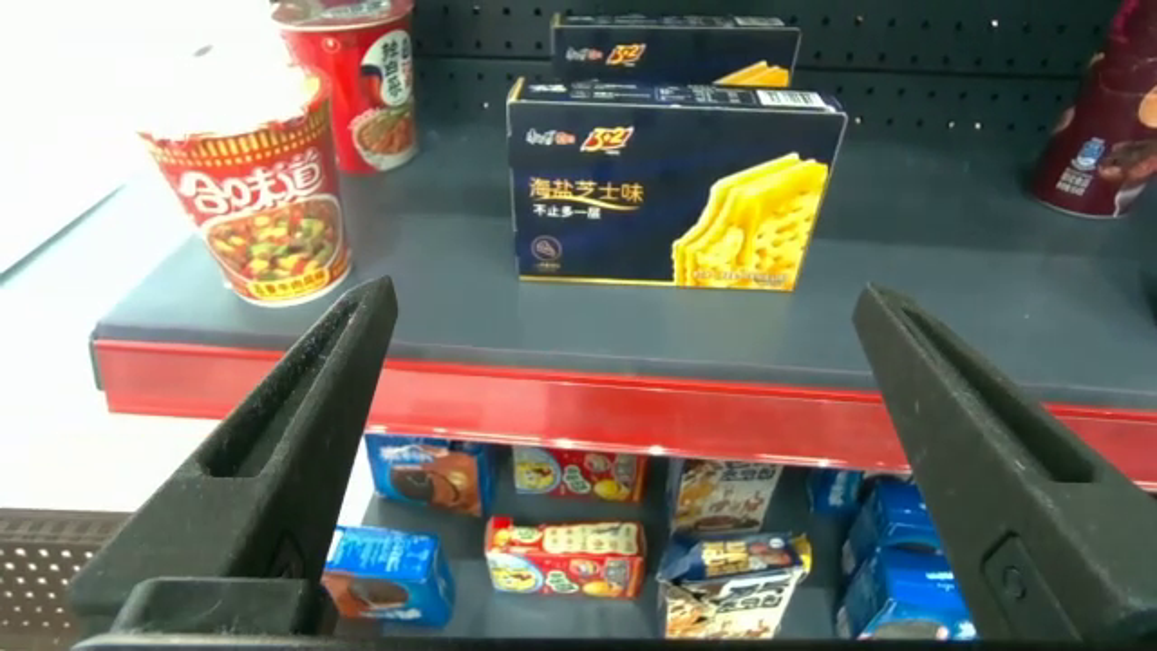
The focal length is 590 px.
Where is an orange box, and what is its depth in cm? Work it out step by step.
Pixel: (548, 559)
Endpoints: (486, 553), (642, 560)
Apparent size = sqrt((642 - 486)**2 + (560 - 553)**2) = 156 px
True size ~ 15.0 cm
Depth = focal length * true size / apparent size = 590 * 15.0 / 156 = 56.7 cm
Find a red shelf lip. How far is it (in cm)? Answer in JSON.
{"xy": [673, 416], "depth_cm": 29.3}
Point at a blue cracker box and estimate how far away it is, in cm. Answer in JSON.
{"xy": [387, 579], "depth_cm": 53.6}
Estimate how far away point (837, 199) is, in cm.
41.0
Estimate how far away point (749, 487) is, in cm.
60.8
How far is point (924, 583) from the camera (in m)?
0.507
